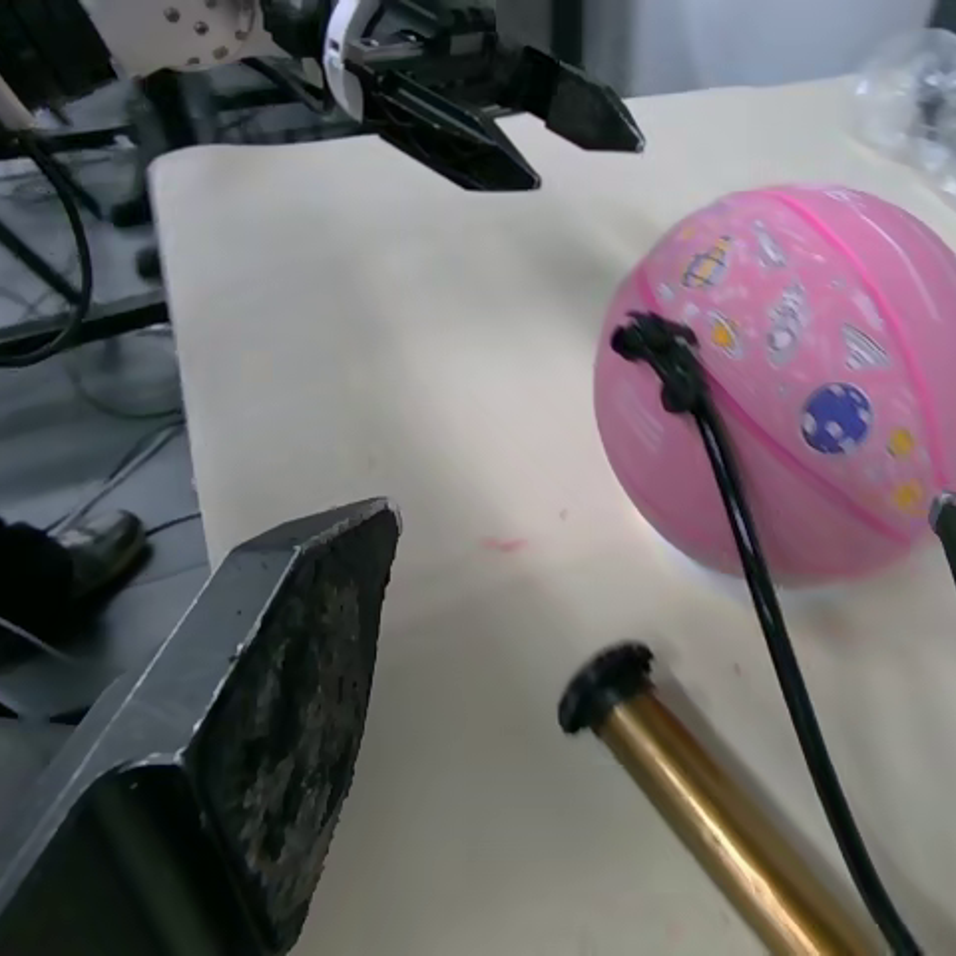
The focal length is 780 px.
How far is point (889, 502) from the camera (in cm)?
27.9
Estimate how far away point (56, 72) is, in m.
0.29
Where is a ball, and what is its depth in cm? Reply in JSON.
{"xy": [845, 333], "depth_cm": 26.7}
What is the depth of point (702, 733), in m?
0.32
